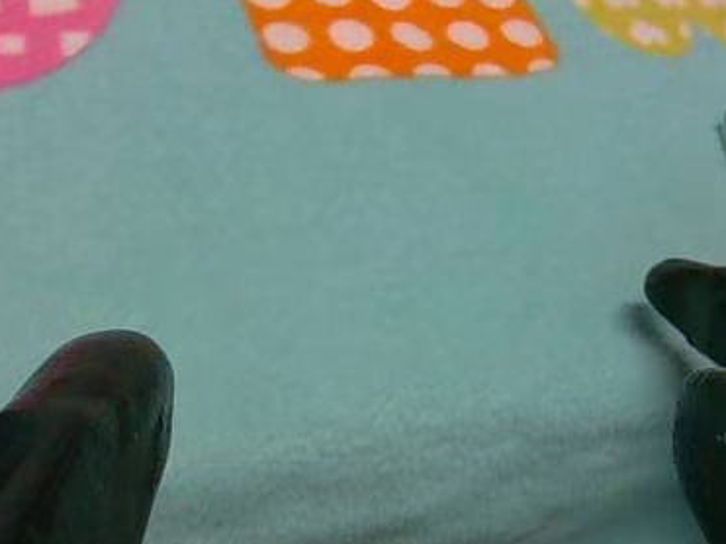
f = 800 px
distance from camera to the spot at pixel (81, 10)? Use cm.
30.1
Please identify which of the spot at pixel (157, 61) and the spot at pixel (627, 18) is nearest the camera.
spot at pixel (157, 61)
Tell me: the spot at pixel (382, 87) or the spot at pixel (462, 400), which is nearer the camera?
spot at pixel (462, 400)
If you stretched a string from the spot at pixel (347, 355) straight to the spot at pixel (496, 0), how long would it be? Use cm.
21.4
